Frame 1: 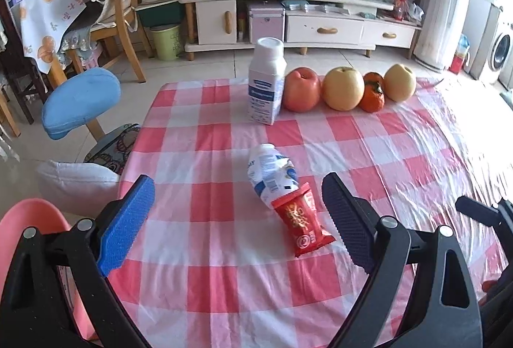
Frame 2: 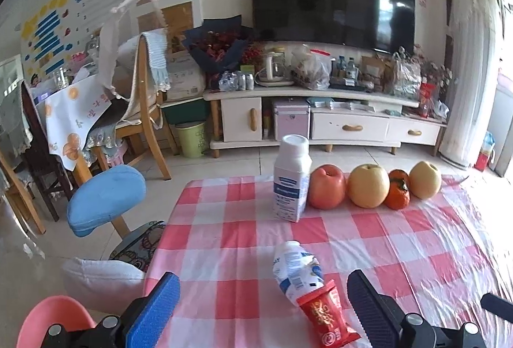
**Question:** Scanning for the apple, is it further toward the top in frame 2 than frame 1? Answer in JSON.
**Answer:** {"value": "no"}

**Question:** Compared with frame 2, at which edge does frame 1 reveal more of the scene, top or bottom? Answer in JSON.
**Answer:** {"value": "bottom"}

